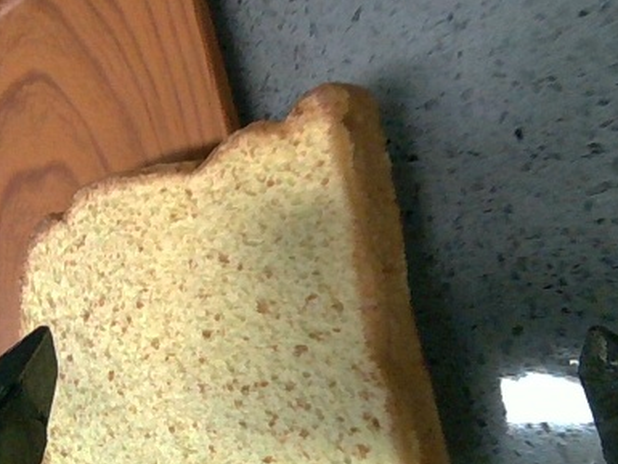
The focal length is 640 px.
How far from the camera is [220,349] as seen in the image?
152mm

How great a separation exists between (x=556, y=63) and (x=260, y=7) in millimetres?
81

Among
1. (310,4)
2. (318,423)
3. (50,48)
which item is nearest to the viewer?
(318,423)

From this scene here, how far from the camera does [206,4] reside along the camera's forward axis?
0.176m

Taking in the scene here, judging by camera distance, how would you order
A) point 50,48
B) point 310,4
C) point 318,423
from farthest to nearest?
1. point 50,48
2. point 310,4
3. point 318,423

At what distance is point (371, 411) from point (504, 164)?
6.4 cm

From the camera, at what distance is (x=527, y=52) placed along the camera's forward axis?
14.6 centimetres

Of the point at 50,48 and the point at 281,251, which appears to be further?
the point at 50,48

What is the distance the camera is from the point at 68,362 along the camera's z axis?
19.0 centimetres

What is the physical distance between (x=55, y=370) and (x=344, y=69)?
108mm

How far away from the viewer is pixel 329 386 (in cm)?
13.5

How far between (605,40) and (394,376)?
3.29 inches

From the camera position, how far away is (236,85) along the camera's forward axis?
18.4cm

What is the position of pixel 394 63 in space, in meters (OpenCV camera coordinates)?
(0.021, -0.042, 0.161)

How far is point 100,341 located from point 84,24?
0.107 m

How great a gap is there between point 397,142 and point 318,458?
7.7cm

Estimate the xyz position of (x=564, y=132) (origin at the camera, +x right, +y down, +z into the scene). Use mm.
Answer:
(55, -22, 144)

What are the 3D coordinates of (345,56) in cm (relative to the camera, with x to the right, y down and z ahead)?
(0.9, -4.6, 16.7)

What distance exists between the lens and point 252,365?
0.147 metres

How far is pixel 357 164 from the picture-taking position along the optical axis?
5.14 inches

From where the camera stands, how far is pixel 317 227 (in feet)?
0.439

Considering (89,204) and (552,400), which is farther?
(89,204)
